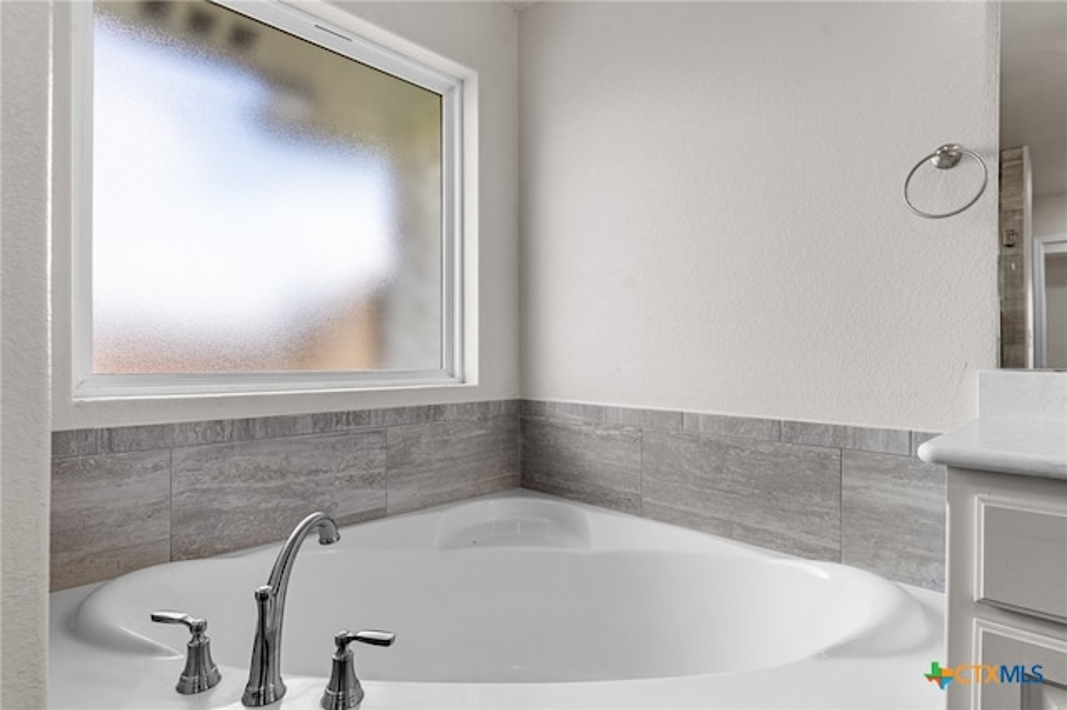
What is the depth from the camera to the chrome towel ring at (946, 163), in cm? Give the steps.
Edge pixels: (903, 181), (989, 181)
Actual size across the line of sight ≈ 20.1 cm
Size in pixels = 989 − 903 = 86 px
Focal length ≈ 620 px
Distance from the camera = focal length × actual size / size in pixels = 620 × 20.1 / 86 = 144.9 cm
